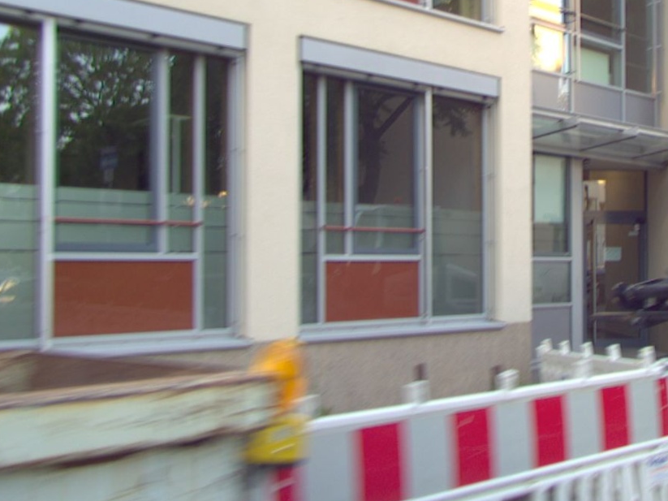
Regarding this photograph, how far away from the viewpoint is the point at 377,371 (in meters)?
7.85

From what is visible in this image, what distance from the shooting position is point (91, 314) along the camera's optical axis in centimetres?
655

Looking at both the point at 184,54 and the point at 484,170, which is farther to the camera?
the point at 484,170

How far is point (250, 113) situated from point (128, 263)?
1.61m

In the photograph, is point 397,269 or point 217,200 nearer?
point 217,200

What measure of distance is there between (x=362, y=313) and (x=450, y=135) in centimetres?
292

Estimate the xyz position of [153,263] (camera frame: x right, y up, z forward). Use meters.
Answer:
(-1.47, -0.11, 6.87)

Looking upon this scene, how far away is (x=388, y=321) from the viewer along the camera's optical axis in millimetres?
8195

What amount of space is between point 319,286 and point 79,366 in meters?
2.32

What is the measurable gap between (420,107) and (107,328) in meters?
3.83

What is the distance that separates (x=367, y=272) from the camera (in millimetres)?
8052

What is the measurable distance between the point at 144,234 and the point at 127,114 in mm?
5352

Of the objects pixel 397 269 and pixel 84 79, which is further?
pixel 84 79

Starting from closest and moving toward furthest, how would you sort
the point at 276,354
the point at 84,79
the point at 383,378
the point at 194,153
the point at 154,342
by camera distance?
the point at 154,342 → the point at 276,354 → the point at 383,378 → the point at 194,153 → the point at 84,79

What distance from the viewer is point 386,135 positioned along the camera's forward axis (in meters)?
10.9

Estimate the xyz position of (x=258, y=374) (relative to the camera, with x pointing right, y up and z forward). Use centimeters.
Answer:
(-64, -104, 713)

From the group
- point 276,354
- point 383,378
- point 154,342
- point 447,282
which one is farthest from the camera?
point 447,282

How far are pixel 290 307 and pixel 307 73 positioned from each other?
2.13m

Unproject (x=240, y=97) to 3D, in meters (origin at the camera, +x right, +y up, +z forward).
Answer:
(-0.80, 1.29, 7.18)

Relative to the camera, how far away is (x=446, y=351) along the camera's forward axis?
8.32 m

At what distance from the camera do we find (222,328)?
7195 millimetres

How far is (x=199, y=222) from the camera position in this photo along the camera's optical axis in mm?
7034

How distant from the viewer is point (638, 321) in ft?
15.6
